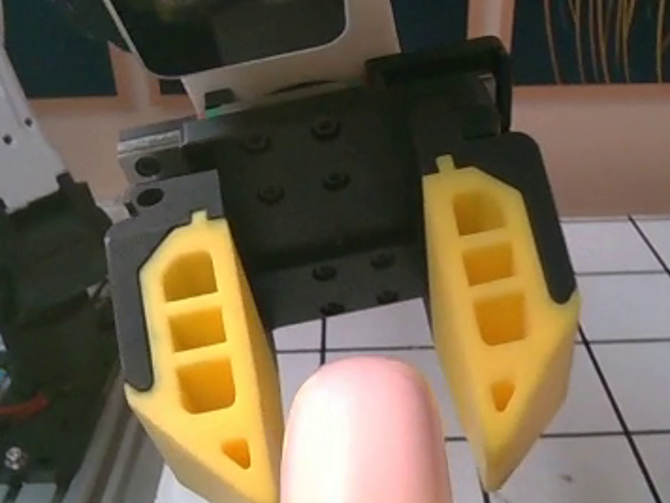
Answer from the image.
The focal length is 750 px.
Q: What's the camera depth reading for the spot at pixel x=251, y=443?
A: The spot at pixel x=251, y=443 has a depth from the camera of 13.6 cm.
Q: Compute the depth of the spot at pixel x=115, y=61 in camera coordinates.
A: The scene depth at the spot at pixel x=115, y=61 is 74.6 cm.
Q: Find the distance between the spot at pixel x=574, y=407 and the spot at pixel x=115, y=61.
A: The distance separating the spot at pixel x=574, y=407 and the spot at pixel x=115, y=61 is roughly 53.9 cm.
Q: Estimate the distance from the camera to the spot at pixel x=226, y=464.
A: From the lens, the spot at pixel x=226, y=464 is about 13.5 cm away.
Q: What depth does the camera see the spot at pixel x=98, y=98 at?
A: The depth of the spot at pixel x=98, y=98 is 76.6 cm.
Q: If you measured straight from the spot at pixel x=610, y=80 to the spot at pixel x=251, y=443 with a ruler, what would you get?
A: The estimated distance from the spot at pixel x=251, y=443 to the spot at pixel x=610, y=80 is 71.1 cm.
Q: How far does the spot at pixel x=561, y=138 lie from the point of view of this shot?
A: Seen from the camera, the spot at pixel x=561, y=138 lies at a depth of 77.7 cm.
